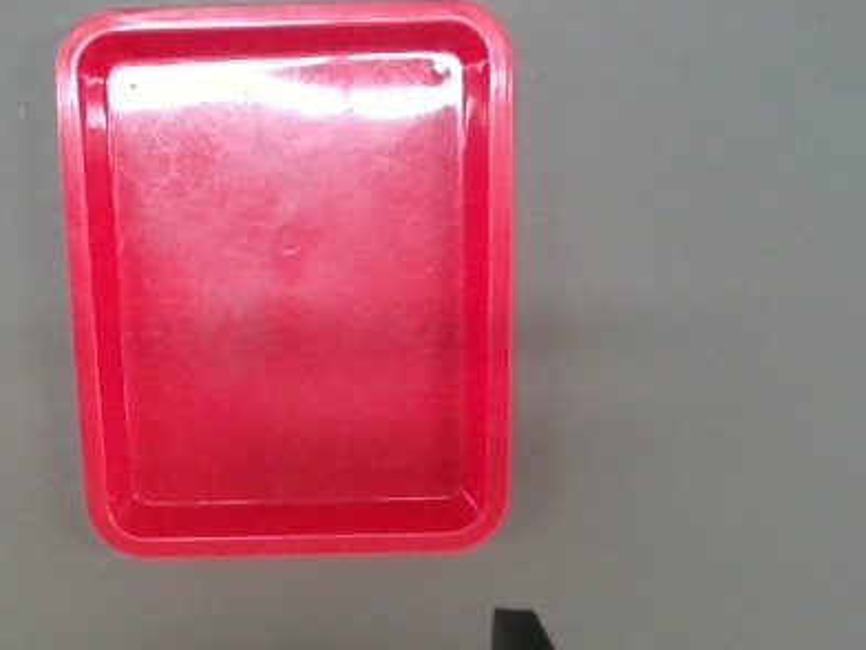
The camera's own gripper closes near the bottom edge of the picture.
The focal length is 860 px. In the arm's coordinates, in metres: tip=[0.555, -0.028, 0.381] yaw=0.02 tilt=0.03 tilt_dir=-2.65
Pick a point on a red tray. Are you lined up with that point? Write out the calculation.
Red tray: at (281, 82)
Where the gripper would land: (300, 332)
Gap right in the image ≈ -0.009 m
Gap up in the image ≈ 0.154 m
Image right, in the arm's axes = (cos(yaw), sin(yaw)) = (cos(0.02), sin(0.02)) = (1.000, 0.020)
Image up, in the arm's axes = (-sin(yaw), cos(yaw)) = (-0.020, 1.000)
Move = gap right × image right + gap up × image up = -0.009 × (1.000, 0.020) + 0.154 × (-0.020, 1.000) = (-0.012, 0.154) m
New position = tip + move = (0.555, -0.028) + (-0.012, 0.154) = (0.543, 0.126) m
Length of the move = √((-0.012)² + 0.154²) = 0.154 m
Lined up (within 0.02 m)? 0.154 ≥ 0.02, so no
